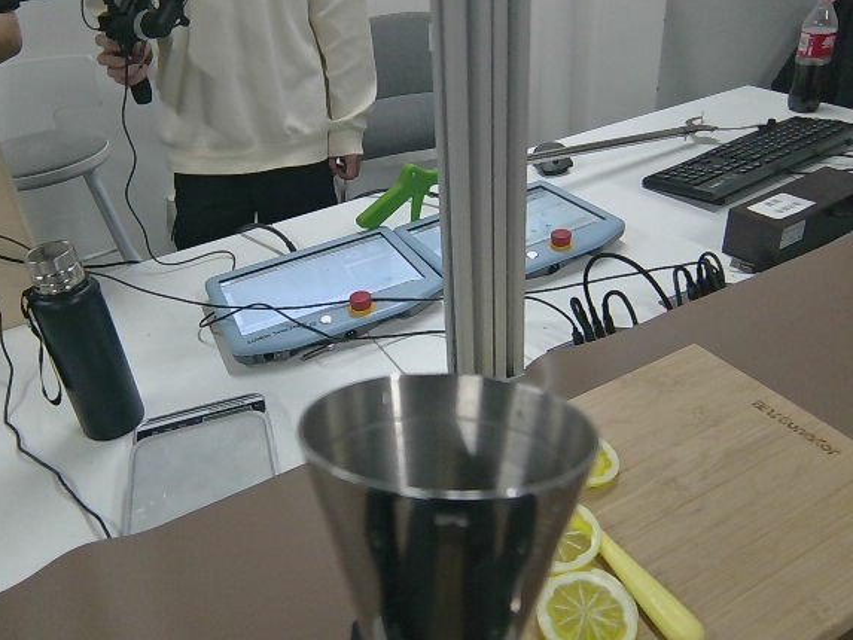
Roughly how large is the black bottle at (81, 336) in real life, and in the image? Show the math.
Real size ~ 22.9 cm
Endpoints: (40, 245), (125, 432)
Apparent size = sqrt((125 - 40)**2 + (432 - 245)**2) = 205 px
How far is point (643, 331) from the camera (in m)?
0.680
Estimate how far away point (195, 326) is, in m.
0.969
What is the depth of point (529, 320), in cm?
89.0
